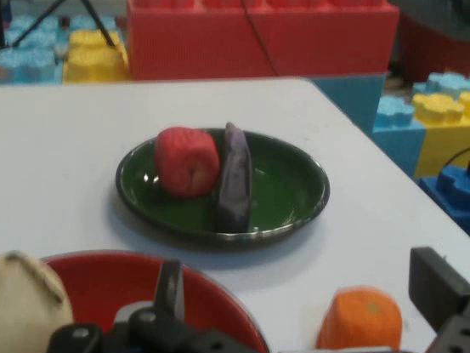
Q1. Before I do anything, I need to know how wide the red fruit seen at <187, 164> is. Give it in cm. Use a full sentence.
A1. The true width of the red fruit seen at <187, 164> is 6.8 centimeters.

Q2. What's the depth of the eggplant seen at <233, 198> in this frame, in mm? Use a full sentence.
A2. From the lens, the eggplant seen at <233, 198> is about 490 millimeters away.

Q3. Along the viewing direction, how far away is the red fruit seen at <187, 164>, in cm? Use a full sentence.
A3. The red fruit seen at <187, 164> has a depth from the camera of 52.8 centimeters.

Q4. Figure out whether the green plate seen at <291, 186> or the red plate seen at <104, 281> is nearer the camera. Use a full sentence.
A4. The red plate seen at <104, 281> and the green plate seen at <291, 186> differ in depth, and the closer of them is the red plate.

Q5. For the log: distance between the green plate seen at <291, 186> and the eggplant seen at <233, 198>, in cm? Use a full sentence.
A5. Measured in 3D, the distance from the green plate seen at <291, 186> to the eggplant seen at <233, 198> is 10.6 centimeters.

